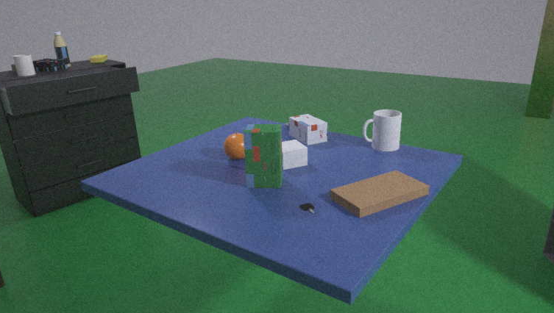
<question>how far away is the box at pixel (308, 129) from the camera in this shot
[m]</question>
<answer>roughly 1.34m</answer>
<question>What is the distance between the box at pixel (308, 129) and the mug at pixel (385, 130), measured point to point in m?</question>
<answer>roughly 0.24m</answer>
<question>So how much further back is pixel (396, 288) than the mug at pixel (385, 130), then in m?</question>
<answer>roughly 0.34m</answer>
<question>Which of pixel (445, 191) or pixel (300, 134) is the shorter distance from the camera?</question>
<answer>pixel (300, 134)</answer>
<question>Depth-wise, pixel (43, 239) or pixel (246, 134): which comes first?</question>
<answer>pixel (246, 134)</answer>
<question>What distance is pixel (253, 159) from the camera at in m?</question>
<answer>roughly 1.05m</answer>
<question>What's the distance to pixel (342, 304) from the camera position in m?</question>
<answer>roughly 1.53m</answer>
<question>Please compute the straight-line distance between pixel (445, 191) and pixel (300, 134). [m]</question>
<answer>roughly 1.31m</answer>
